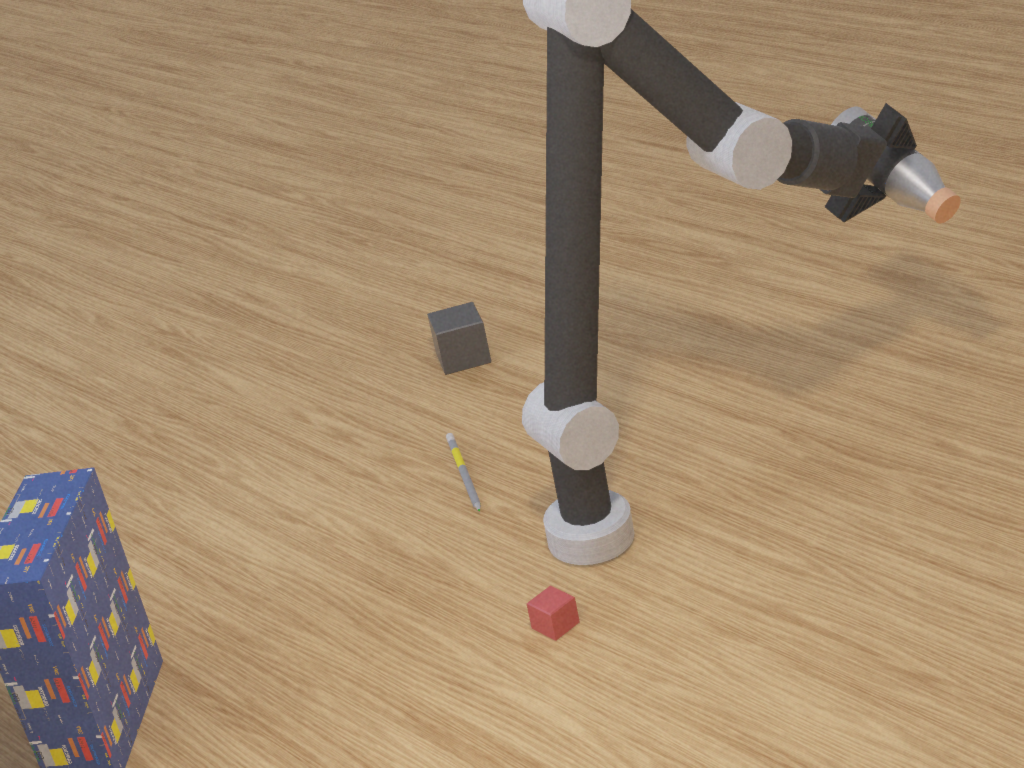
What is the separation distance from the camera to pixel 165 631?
1.56 metres

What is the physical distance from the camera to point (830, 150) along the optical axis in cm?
146.3

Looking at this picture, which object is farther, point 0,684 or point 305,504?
point 305,504

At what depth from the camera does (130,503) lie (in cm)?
176.3

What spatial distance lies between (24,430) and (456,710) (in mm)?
769

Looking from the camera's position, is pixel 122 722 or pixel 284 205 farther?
pixel 284 205

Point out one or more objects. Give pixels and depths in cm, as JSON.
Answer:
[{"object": "pen", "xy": [463, 471], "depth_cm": 169.1}]

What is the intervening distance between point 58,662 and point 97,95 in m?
1.77

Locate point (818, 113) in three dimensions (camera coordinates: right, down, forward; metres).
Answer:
(0.414, -0.366, 2.316)

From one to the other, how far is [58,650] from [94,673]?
0.05 metres

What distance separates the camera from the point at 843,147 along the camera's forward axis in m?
1.48

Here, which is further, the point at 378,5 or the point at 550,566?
the point at 378,5

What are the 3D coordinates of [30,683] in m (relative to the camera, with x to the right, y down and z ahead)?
(-0.377, 0.235, 1.343)

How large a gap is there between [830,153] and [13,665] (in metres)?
0.79

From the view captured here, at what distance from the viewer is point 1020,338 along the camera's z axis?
68.44 inches

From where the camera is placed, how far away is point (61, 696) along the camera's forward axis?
1348 millimetres

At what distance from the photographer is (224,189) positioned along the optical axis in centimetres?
245.2

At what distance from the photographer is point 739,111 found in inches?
55.10
